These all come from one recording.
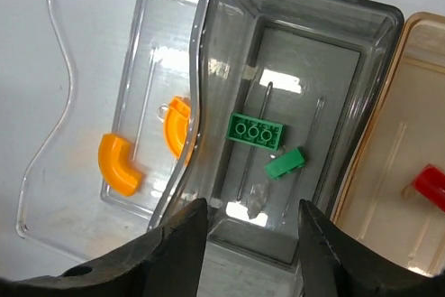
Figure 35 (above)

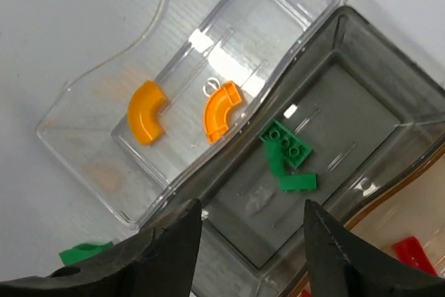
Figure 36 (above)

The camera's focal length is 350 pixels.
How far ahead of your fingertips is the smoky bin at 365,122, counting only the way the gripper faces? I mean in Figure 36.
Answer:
Looking down the gripper's axis, the fingertips are behind the smoky bin at 365,122 by 8.8 cm.
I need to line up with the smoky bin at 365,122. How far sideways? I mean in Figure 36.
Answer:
The sideways correction needed to align the end effector with the smoky bin at 365,122 is 7.0 cm to the right.
